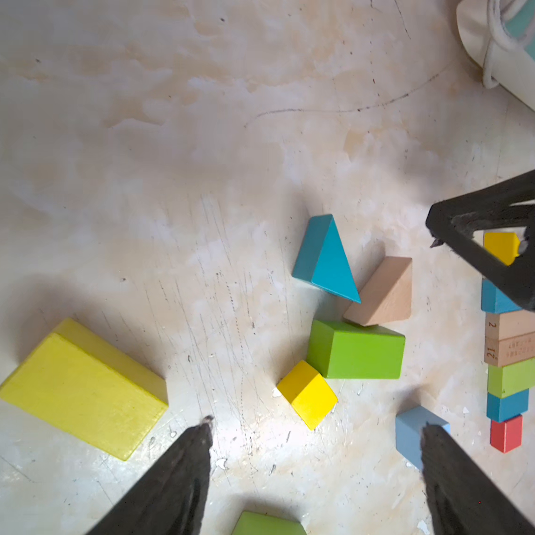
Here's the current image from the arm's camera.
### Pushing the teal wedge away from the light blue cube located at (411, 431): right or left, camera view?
left

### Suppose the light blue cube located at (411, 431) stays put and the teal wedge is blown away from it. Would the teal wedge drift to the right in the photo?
no

